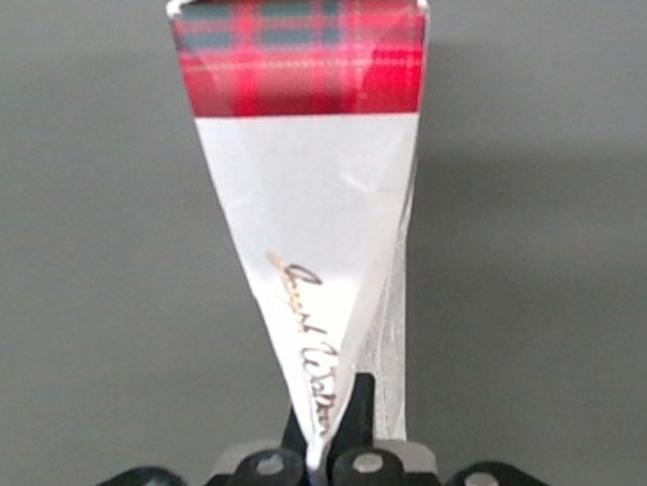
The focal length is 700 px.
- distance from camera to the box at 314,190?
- approximately 12.9cm
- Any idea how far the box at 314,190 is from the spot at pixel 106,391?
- approximately 27.4cm
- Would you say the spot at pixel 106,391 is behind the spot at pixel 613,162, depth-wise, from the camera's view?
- yes
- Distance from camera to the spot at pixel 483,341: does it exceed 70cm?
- no
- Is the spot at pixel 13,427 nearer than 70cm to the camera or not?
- yes
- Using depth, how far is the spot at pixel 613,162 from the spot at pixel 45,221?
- approximately 27.0cm
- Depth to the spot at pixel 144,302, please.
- approximately 35.1cm
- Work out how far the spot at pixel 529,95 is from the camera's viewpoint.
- approximately 30.9cm
